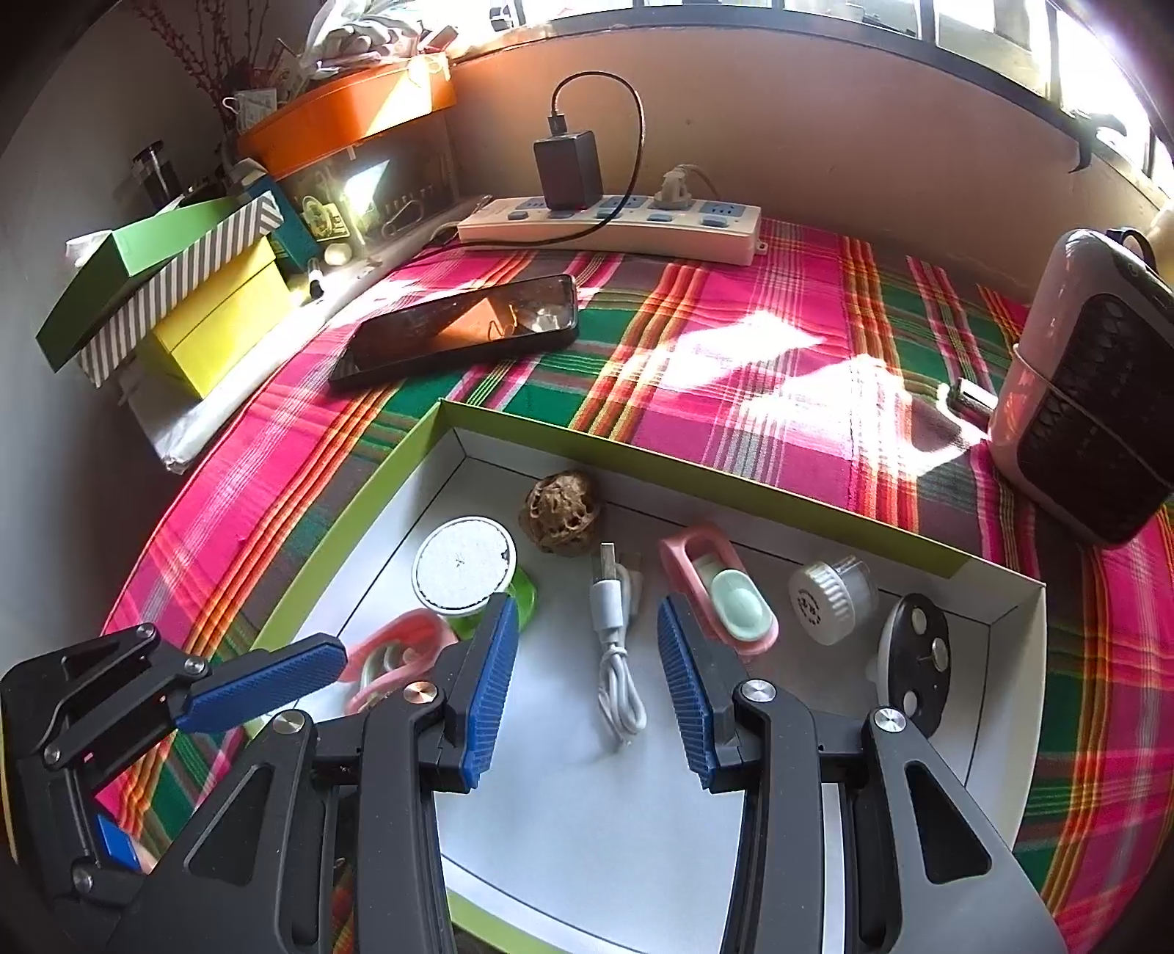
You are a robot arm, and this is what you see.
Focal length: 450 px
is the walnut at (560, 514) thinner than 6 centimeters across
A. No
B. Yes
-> B
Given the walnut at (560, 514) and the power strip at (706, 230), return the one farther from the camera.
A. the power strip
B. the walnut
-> A
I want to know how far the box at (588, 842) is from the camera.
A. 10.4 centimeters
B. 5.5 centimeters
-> A
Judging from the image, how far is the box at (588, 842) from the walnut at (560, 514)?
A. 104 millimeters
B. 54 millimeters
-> A
